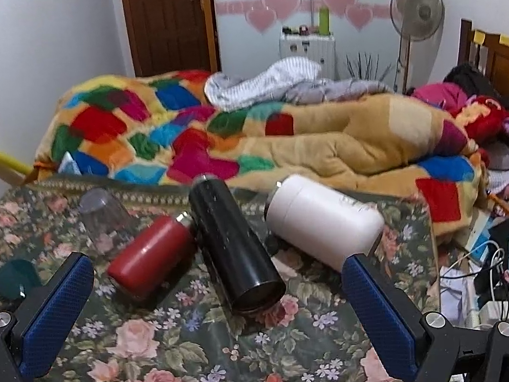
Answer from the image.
How wide do my fingers need to spread to hold the white bottle at [324, 222]? I need it in cm. Tell me briefly.
Answer:
Looks like 8.1 cm.
how far away is the black bottle at [233, 245] from the camera in this shot
I need it in cm. Tell me briefly.
Answer:
About 31.1 cm from the camera.
Estimate depth: the red bottle at [153, 260]. I need it in cm. Tell me briefly.
Answer:
Looks like 32.1 cm.
